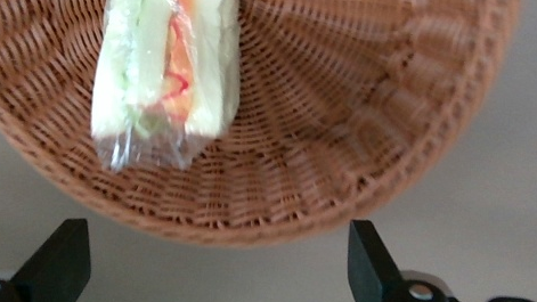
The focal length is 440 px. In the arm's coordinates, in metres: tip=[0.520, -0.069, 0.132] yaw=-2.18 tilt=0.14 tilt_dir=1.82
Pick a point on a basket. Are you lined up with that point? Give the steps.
Basket: pixel (389, 34)
Going straight down, the gripper lands at: (252, 116)
Gap right in the picture ≈ 0.082 m
Gap up in the picture ≈ 0.052 m
Picture right, in the arm's axes = (cos(yaw), sin(yaw)) = (cos(-2.18), sin(-2.18)) = (-0.572, -0.820)
Picture up, in the arm's axes = (-sin(yaw), cos(yaw)) = (0.820, -0.572)
Move = gap right × picture right + gap up × picture up = 0.082 × (-0.572, -0.820) + 0.052 × (0.820, -0.572) = (-0.004, -0.097) m
Goal = tip + move = (0.520, -0.069) + (-0.004, -0.097) = (0.516, -0.166) m
Distance to move = √((-0.004)² + (-0.097)²) = 0.097 m
Lined up (within 0.02 m)? 0.097 ≥ 0.02, so no
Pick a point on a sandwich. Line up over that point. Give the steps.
Sandwich: pixel (171, 22)
Going straight down, the gripper lands at: (252, 116)
Gap right in the picture ≈ -0.022 m
Gap up in the picture ≈ 0.072 m
Picture right, in the arm's axes = (cos(yaw), sin(yaw)) = (cos(-2.18), sin(-2.18)) = (-0.572, -0.820)
Picture up, in the arm's axes = (-sin(yaw), cos(yaw)) = (0.820, -0.572)
Move = gap right × picture right + gap up × picture up = -0.022 × (-0.572, -0.820) + 0.072 × (0.820, -0.572) = (0.072, -0.023) m
Goal = tip + move = (0.520, -0.069) + (0.072, -0.023) = (0.592, -0.092) m
Distance to move = √(0.072² + (-0.023)²) = 0.076 m
Lined up before moving (within 0.02 m)? 0.076 ≥ 0.02, so no
